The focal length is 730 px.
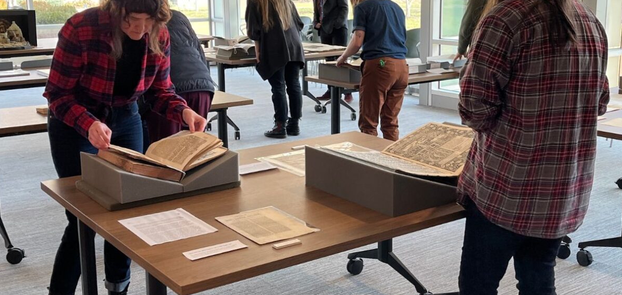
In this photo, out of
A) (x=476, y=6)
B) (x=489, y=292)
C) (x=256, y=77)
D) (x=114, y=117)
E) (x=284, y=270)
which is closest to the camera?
(x=489, y=292)

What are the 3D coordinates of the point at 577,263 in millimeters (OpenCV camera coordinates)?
(1295, 562, 3524)

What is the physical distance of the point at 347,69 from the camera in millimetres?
5369

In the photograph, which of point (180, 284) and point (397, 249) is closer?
point (180, 284)

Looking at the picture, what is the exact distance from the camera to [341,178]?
2.18 metres

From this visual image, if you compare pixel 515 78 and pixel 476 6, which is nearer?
pixel 515 78

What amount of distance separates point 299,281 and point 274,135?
324cm

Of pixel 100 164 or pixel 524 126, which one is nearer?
pixel 524 126

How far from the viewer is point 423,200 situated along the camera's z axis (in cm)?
207

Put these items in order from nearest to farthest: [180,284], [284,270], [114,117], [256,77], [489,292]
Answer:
[180,284] < [489,292] < [114,117] < [284,270] < [256,77]

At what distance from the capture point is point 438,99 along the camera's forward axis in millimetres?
7832

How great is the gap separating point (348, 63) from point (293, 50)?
1014mm

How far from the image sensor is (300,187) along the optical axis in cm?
233

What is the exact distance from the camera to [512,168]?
187 centimetres

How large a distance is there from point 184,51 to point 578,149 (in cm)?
265

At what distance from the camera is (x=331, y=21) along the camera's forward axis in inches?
322

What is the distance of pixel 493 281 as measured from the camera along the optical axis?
2.03 meters

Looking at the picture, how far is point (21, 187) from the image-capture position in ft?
16.4

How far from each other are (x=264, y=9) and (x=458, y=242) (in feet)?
9.73

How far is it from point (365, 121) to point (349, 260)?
6.87 ft

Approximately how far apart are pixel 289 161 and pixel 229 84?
7.14m

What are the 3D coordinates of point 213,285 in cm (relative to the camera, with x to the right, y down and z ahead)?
(-21, 30, 161)

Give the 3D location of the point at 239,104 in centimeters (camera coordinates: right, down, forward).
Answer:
(-43, -26, 437)
